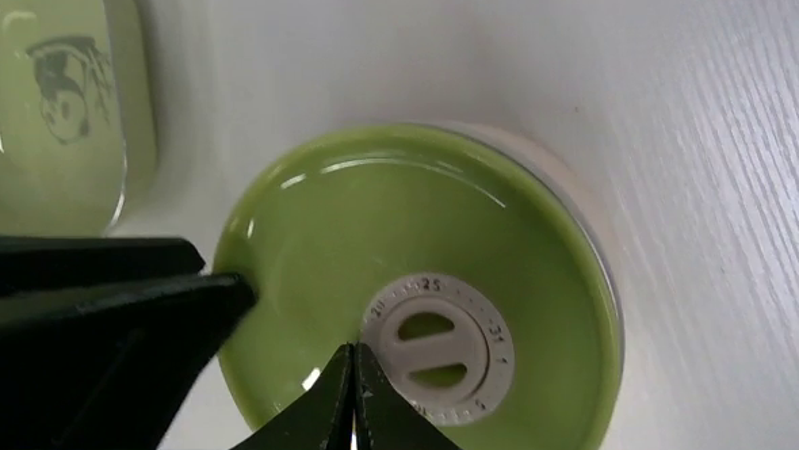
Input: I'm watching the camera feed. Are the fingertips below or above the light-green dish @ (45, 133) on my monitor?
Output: below
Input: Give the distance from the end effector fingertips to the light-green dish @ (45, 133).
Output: around 22.8 centimeters
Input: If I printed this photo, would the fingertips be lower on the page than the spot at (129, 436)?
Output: no
